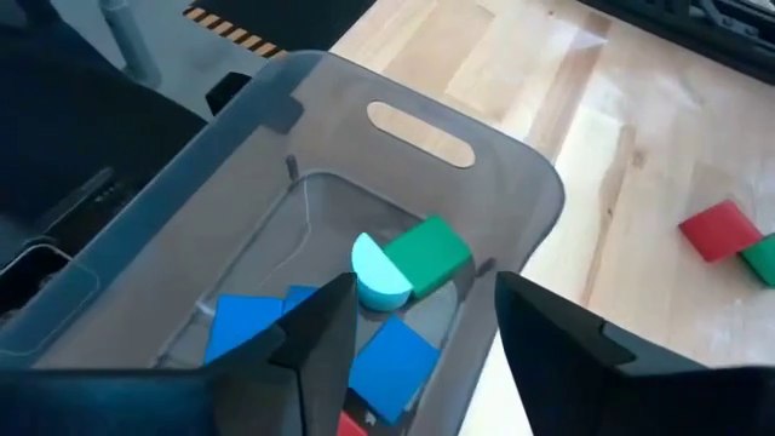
> An arrow drawn on the photo from the red block near (719, 230) to the blue block near (394, 363) points which way horizontally, right or left?
left
> Which is nearer the right edge of the frame, the red block near (719, 230) or the blue block near (394, 363)?
the red block
